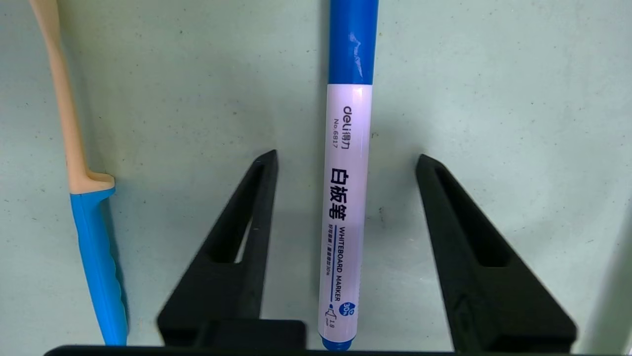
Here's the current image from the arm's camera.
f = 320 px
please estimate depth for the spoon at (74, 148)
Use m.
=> 0.11 m
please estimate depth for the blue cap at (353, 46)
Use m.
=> 0.10 m
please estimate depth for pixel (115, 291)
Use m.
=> 0.13 m
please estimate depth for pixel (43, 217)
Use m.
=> 0.12 m
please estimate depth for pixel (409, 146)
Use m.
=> 0.12 m
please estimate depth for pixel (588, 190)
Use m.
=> 0.12 m
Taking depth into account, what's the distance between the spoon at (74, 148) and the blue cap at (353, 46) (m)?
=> 0.10 m
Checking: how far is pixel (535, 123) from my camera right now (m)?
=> 0.12 m
